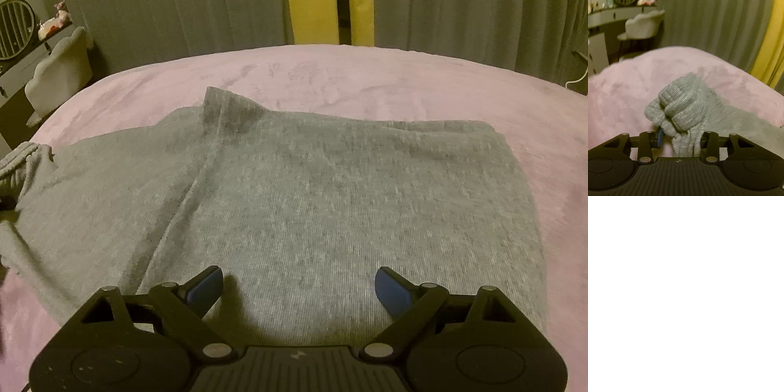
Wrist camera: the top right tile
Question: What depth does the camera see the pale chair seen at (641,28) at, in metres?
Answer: about 0.975m

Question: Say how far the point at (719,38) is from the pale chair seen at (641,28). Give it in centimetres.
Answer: about 83.3cm

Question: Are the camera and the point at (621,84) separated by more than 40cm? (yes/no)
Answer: no

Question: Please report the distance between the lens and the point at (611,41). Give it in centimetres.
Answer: about 100.1cm

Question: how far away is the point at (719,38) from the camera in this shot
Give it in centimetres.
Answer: about 105.0cm

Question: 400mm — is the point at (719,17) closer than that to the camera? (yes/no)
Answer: no

